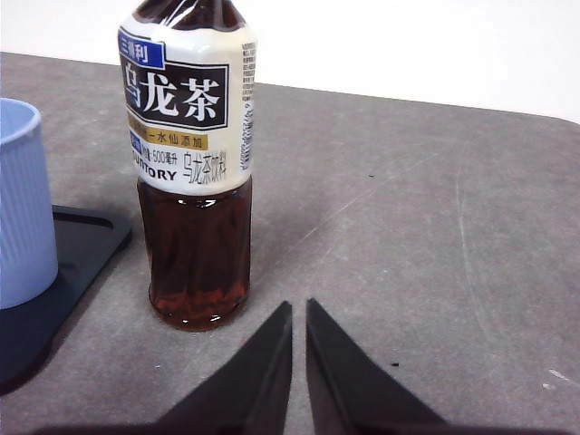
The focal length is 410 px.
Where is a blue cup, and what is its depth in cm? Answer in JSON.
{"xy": [29, 263], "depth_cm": 24.0}
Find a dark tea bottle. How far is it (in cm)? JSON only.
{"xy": [188, 50], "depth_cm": 16.1}
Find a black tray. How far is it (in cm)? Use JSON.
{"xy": [89, 236], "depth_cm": 31.2}
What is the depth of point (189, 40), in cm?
16.1
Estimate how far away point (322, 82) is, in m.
0.675
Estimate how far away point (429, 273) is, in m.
0.320
